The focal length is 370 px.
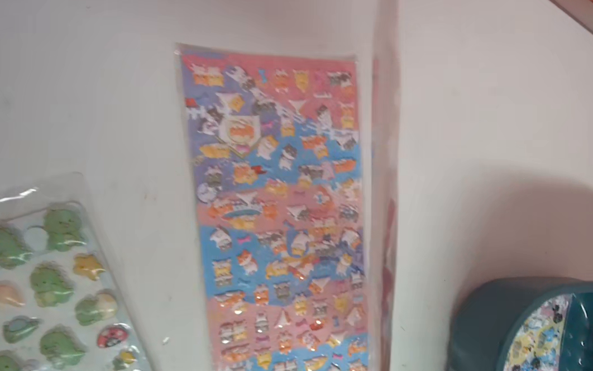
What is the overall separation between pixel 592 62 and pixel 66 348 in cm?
39.4

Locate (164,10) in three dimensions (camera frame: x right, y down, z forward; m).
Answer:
(-0.062, -0.080, 0.212)

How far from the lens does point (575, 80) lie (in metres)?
0.268

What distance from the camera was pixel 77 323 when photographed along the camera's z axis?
207 mm

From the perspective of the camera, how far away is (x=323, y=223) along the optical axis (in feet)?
0.750

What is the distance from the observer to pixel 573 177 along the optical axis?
269 mm

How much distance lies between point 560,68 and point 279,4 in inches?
8.52

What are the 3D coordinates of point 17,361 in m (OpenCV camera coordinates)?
(-0.129, 0.080, 0.203)

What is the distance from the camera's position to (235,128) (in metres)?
0.219

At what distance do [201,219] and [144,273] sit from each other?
38 millimetres

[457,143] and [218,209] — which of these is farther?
[457,143]

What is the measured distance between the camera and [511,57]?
25.5 cm

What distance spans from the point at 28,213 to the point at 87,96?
0.058 m

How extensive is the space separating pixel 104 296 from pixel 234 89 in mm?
119

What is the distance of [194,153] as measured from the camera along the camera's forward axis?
21.5cm

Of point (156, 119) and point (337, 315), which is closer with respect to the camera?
point (156, 119)

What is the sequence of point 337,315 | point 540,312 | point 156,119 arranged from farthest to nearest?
point 540,312 → point 337,315 → point 156,119

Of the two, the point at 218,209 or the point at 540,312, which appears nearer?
the point at 218,209

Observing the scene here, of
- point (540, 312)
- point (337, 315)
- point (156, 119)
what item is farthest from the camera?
point (540, 312)

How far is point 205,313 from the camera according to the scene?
0.219m

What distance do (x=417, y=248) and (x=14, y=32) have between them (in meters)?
0.232

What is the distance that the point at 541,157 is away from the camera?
26.2 centimetres

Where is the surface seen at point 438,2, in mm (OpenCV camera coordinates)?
(94, -112, 242)
